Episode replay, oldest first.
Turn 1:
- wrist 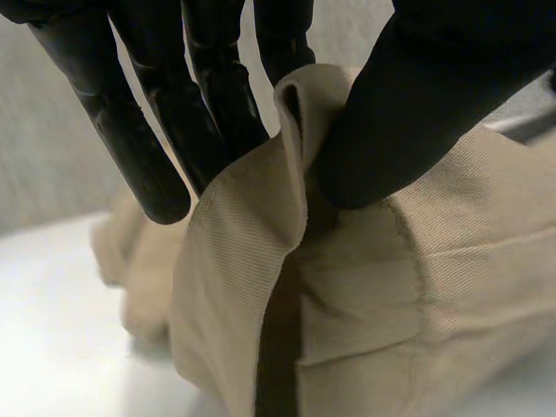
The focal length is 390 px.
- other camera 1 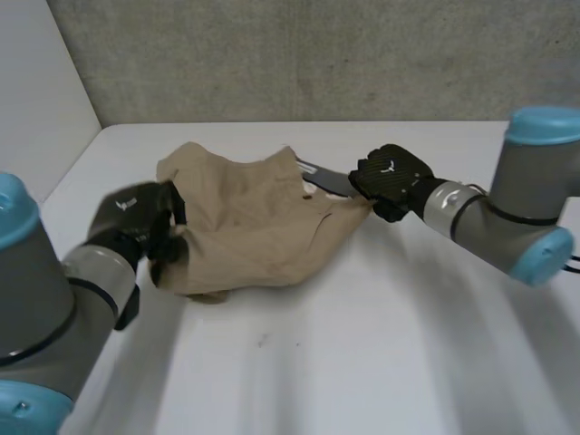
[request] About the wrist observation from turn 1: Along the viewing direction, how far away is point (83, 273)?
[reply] About 496 mm
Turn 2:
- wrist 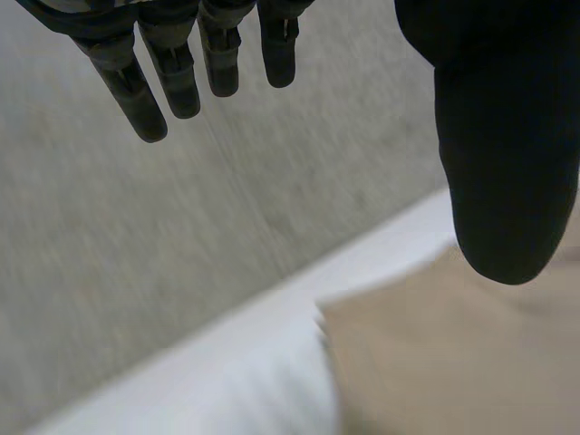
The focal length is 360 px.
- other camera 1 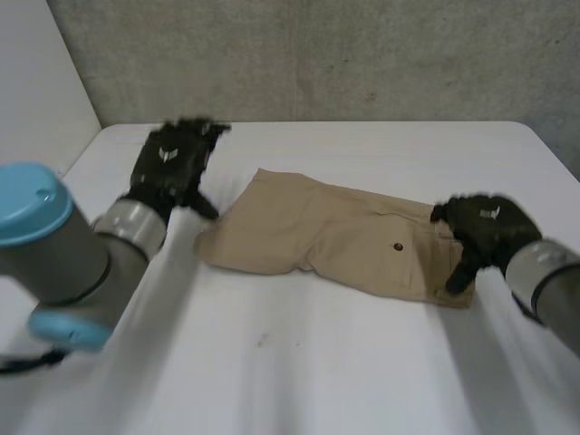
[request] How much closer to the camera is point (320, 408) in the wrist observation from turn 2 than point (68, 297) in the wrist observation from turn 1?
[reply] 113 mm
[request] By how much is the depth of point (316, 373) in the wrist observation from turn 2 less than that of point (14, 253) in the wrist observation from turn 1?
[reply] 204 mm
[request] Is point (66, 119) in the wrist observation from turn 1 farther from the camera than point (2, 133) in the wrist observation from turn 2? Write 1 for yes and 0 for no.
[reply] 1
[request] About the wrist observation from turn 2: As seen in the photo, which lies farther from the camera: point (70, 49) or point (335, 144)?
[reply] Point (335, 144)
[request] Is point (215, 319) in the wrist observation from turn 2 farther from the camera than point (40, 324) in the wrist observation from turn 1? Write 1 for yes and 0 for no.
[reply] 1
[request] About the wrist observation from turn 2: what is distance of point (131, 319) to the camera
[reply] About 579 mm
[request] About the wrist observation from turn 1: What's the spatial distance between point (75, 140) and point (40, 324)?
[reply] About 364 mm
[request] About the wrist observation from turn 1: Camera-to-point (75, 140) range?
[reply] About 659 mm
